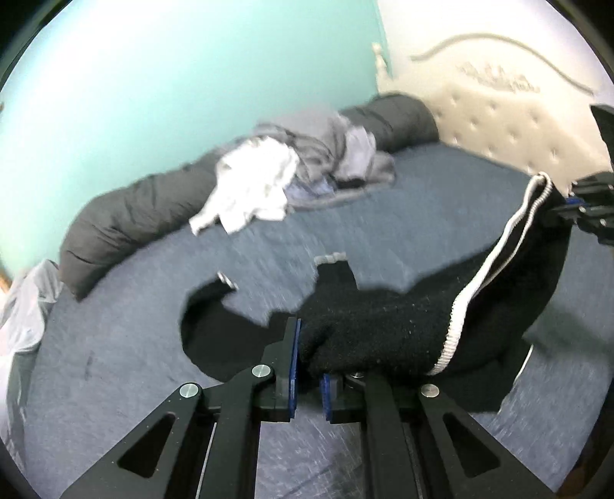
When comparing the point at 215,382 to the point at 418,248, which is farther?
the point at 418,248

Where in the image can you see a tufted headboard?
[499,114]

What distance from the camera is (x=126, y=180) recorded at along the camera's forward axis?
0.82m

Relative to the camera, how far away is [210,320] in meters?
0.40

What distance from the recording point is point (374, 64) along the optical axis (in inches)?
38.50

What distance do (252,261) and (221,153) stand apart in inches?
21.06

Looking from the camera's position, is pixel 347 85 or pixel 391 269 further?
pixel 347 85

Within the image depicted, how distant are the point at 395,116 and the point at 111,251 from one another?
1228mm

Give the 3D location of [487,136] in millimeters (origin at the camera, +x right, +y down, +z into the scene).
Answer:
(754, -531, 675)

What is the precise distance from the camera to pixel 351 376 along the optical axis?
0.07m

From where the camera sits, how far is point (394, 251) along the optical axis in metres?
0.48

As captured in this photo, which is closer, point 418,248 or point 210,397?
point 210,397

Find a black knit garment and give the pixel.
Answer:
(383, 326)

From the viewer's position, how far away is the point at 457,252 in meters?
0.44

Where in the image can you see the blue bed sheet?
(114, 364)

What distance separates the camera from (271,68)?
840 millimetres

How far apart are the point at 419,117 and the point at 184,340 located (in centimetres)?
115.4

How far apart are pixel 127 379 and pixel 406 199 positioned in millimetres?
828

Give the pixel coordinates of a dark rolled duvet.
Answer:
(134,214)

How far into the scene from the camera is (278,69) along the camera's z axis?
2.797 ft

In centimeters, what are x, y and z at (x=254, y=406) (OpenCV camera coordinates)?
(-1.7, 4.5, 6.2)
